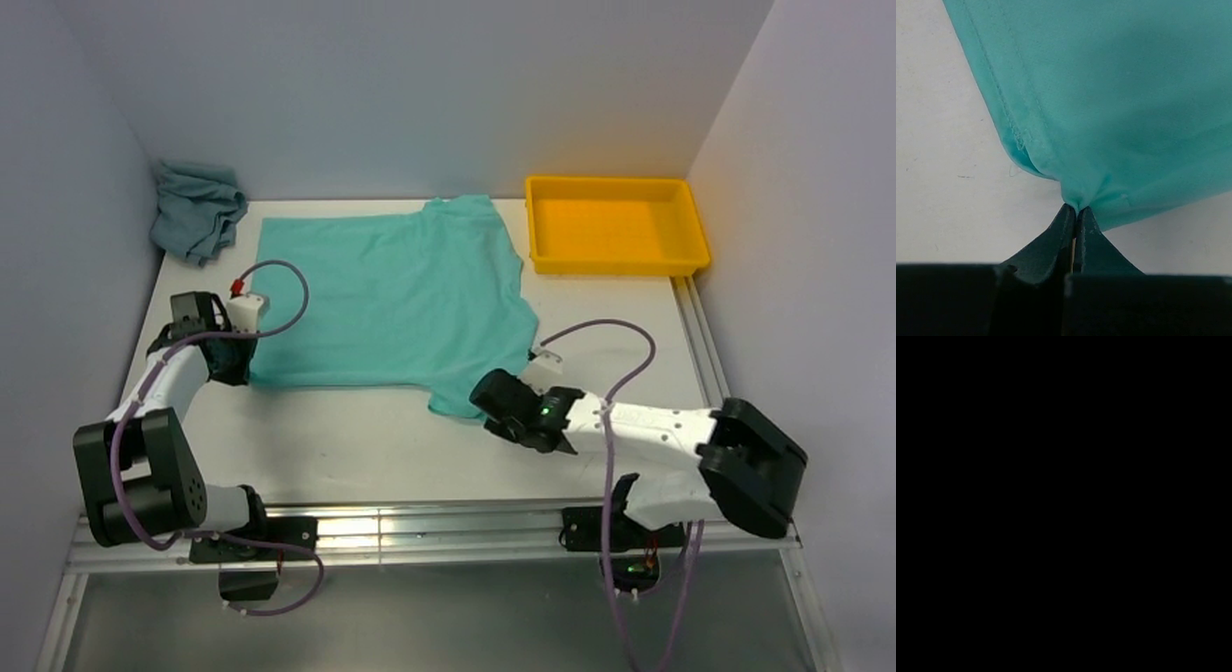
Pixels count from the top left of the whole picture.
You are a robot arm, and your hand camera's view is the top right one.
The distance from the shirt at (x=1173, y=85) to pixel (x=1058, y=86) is 0.06 m.
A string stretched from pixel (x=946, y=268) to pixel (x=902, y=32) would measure 0.17 m.
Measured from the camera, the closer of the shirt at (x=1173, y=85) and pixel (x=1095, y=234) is pixel (x=1095, y=234).
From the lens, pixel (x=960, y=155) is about 0.19 m away.
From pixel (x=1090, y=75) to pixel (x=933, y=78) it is 0.08 m.
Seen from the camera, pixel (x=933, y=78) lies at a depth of 0.17 m.
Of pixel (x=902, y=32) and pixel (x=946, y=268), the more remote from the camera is pixel (x=902, y=32).
